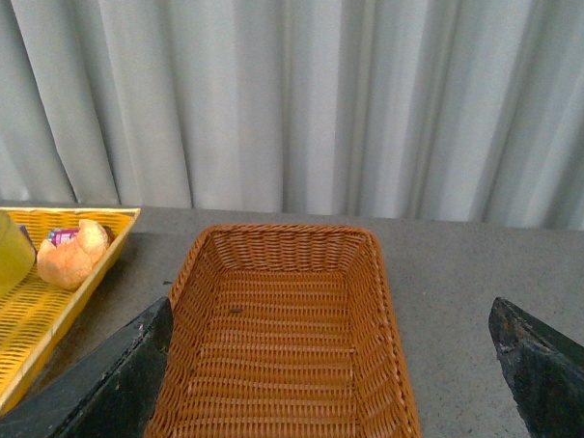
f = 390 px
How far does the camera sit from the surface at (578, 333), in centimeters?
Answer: 45.4 centimeters
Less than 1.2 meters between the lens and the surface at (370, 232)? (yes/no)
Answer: yes
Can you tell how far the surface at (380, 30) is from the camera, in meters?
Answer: 0.579 meters
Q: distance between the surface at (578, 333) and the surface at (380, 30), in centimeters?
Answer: 48.7 centimeters
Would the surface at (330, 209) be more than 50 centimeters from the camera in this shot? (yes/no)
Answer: yes
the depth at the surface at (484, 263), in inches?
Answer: 22.7 inches
